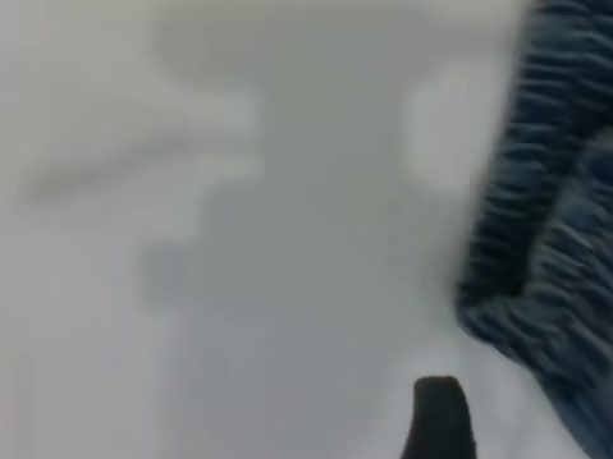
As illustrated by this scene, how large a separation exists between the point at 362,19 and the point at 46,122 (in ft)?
0.326

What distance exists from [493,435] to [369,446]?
0.136 feet

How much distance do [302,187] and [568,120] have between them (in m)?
0.082

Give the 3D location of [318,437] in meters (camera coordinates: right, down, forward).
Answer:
(0.004, 0.069, 0.258)

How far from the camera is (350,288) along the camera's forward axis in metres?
0.250

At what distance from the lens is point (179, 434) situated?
0.258m

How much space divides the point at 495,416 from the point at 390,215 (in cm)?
7.6

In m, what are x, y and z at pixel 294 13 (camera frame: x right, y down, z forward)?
(-0.003, -0.064, 0.237)

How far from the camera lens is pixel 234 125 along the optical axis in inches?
9.55

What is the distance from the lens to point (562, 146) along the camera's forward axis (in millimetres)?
225

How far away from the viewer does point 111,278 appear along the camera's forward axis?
0.250 meters

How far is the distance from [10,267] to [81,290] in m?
0.022

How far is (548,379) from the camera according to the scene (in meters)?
0.236

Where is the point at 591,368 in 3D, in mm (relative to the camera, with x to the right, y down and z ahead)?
(83, 41, 224)

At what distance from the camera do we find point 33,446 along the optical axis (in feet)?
0.851

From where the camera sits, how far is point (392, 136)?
243 mm

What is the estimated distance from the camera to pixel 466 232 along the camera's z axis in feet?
0.811

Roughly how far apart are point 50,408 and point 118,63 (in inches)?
4.39
